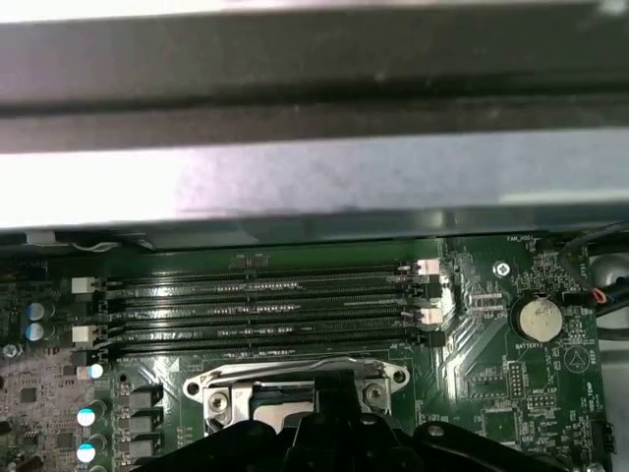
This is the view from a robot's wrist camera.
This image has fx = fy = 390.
Of the spot at (171, 257) and the spot at (56, 155), the one sitting further away is the spot at (171, 257).
As for the spot at (32, 391) and the spot at (380, 447), the farther away is the spot at (32, 391).
As for the spot at (17, 193) and the spot at (530, 281), the farther away is the spot at (530, 281).
The distance from the camera to the spot at (93, 260) is 18cm.
